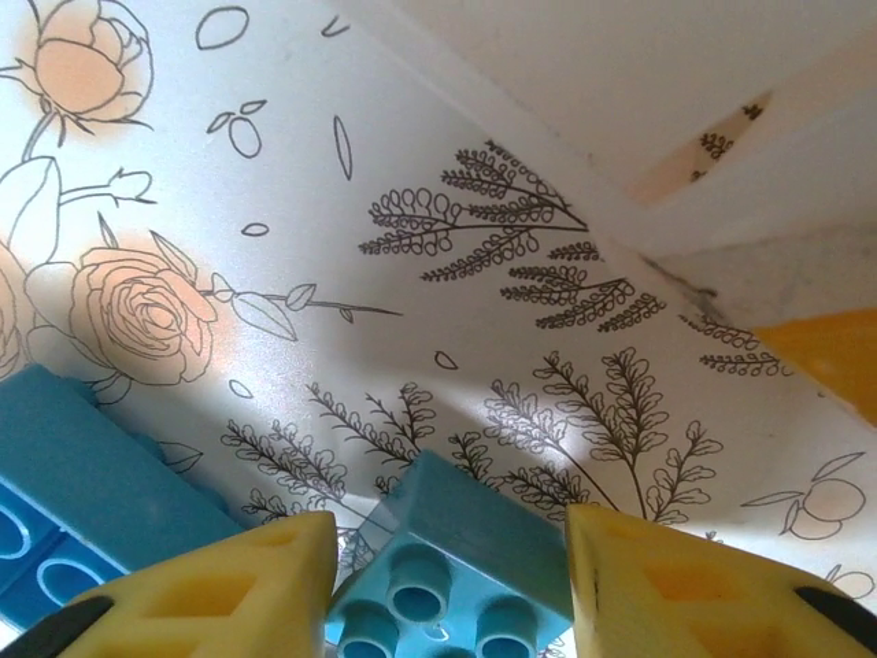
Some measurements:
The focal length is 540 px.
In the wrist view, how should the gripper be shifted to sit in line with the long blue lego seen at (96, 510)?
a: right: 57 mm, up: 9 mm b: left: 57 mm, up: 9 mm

b

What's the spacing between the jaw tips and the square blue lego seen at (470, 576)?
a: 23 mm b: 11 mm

b

